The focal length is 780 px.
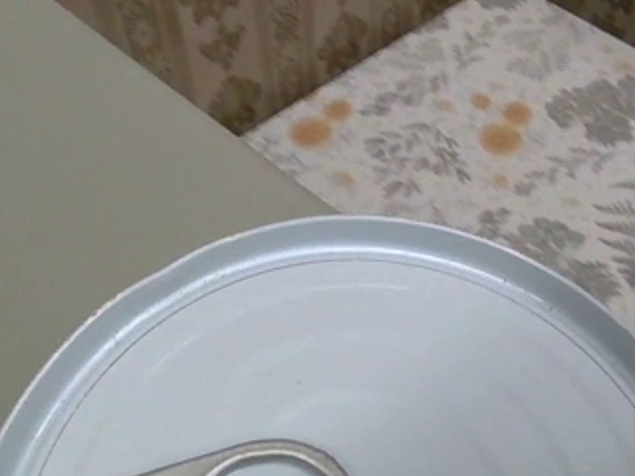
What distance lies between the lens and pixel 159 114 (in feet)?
0.842

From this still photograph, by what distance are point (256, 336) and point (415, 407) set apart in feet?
0.065

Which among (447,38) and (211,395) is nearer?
(211,395)

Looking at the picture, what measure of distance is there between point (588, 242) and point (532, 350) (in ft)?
1.967

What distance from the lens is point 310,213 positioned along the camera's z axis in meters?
0.229

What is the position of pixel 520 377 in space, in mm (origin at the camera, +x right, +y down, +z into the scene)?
(23, 16, 87)

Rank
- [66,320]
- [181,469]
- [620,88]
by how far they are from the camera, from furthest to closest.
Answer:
[620,88] → [66,320] → [181,469]

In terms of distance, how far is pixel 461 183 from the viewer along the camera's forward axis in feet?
2.287

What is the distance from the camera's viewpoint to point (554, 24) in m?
0.833

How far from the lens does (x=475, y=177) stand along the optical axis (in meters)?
0.702

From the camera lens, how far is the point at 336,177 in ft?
2.319

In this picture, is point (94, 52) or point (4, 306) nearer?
point (4, 306)

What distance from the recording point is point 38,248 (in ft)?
0.739

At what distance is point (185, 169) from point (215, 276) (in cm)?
15.2

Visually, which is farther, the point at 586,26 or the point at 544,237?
the point at 586,26

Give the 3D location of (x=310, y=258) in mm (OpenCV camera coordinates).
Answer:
(-1, 2, 95)

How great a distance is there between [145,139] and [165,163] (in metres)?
0.013

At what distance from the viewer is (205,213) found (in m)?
0.231

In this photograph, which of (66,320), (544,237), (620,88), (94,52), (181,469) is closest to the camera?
(181,469)

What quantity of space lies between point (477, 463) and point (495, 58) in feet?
2.524

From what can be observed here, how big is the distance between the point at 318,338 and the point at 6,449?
0.114 feet

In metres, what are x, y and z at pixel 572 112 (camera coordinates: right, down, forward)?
(0.253, -0.125, 0.749)

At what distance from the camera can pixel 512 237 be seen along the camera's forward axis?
65.8 centimetres
